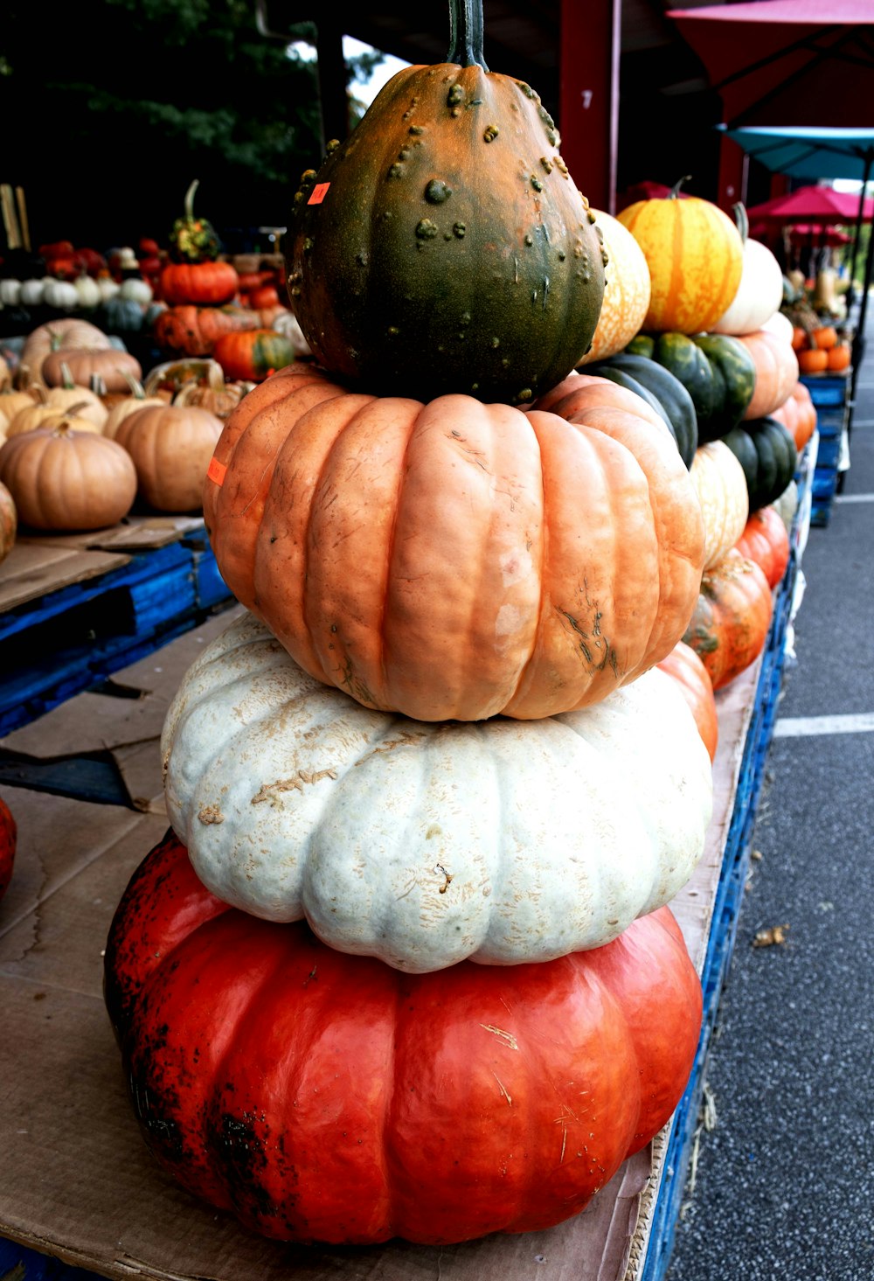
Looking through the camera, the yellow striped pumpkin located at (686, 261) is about 162.3cm away.
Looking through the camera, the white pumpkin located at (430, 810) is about 87.8cm away.
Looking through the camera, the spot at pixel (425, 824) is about 87.3cm away.
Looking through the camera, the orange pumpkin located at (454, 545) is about 84.4cm away.
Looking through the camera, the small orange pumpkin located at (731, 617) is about 160.6cm away.
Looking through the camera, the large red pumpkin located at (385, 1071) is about 89.6cm away.
